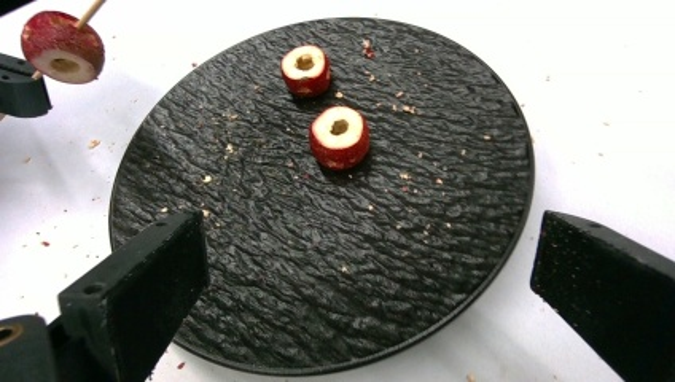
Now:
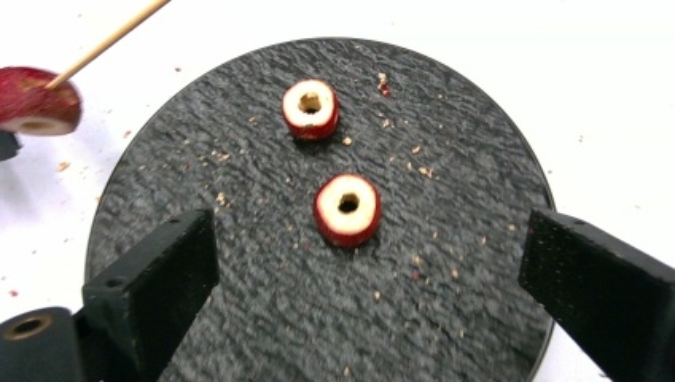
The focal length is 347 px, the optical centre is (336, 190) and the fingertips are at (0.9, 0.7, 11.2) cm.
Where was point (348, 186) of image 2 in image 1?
[339, 114]
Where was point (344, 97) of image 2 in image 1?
[335, 63]
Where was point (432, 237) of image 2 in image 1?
[417, 158]
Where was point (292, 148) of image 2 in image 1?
[292, 106]
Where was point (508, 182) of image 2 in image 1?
[483, 109]
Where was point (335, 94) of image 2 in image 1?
[326, 56]
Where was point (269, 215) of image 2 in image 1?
[273, 157]
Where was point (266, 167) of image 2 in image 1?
[270, 121]
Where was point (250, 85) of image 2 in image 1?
[255, 61]
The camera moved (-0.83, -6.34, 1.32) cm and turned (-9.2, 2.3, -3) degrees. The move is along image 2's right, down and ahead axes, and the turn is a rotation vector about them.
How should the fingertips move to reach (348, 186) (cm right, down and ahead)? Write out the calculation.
Match in image 1: (339, 114)
Lens distortion: small
Corrected for the turn = (339, 114) rotated by (9.2, -2.3, 3) degrees = (331, 53)
Shift in y = 53 - 186 = -133 px
Pixels from centre = 53 - 190 = -137 px
Depth = (focal length * move down - pixels from centre * move ahead) / shift = (347 * (-6.34) - (-137) * 1.32) / (-133) = (-2199.98 - (-180.84)) / (-133) = -2019.14 / (-133) = 15.2 cm
Right of the camera = (x - centre x) * depth / focal length = (348 - 336) * 15.2 / 347 = 0.5 cm
Down from the camera = (y - centre y) * depth / focal length = (186 - 190) * 15.2 / 347 = -0.2 cm
Offset = (right, down, depth) - fingertips = (0.5, -0.2, 15.2) - (0.9, 0.7, 11.2) = (-0.4, -0.9, 4.0) cm
Is that point where the fingertips would close? no
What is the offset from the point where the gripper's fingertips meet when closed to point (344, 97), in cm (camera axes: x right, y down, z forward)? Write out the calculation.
Match in image 1: (335, 63)
Lens distortion: small
Corrected for the turn = (335, 63) rotated by (9.2, -2.3, 3) degrees = (329, -5)
Shift in y = -5 - 97 = -102 px
Pixels from centre = -5 - 190 = -195 px
Depth = (focal length * move down - pixels from centre * move ahead) / shift = (347 * (-6.34) - (-195) * 1.32) / (-102) = (-2199.98 - (-257.4)) / (-102) = -1942.58 / (-102) = 19.0 cm
Right of the camera = (x - centre x) * depth / focal length = (344 - 336) * 19.0 / 347 = 0.4 cm
Down from the camera = (y - centre y) * depth / focal length = (97 - 190) * 19.0 / 347 = -5.1 cm
Offset = (right, down, depth) - fingertips = (0.4, -5.1, 19.0) - (0.9, 0.7, 11.2) = (-0.5, -5.8, 7.8) cm
Is that point where the fingertips would close? no
